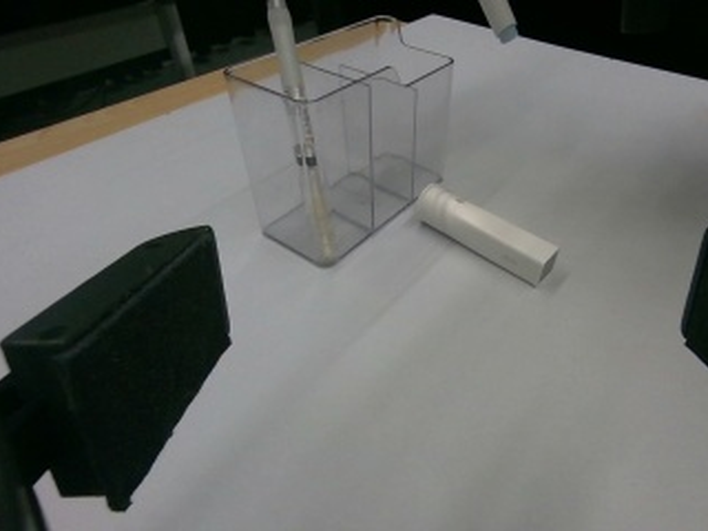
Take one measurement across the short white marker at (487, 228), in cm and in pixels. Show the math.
Physical size ≈ 2.3 cm
Opposite edges: (475, 251), (494, 215)
Apparent size = √((494 - 475)² + (251 - 215)²) = 41 px
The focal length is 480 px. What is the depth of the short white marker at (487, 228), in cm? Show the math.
Depth = focal length × physical size / apparent size = 480 × 2.3 / 41 = 26.9 cm
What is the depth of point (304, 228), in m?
0.270
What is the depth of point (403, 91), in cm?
26.6
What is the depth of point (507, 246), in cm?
27.1
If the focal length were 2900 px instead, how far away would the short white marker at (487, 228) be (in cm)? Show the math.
Depth = focal length × physical size / apparent size = 2900 × 2.3 / 41 = 162.7 cm
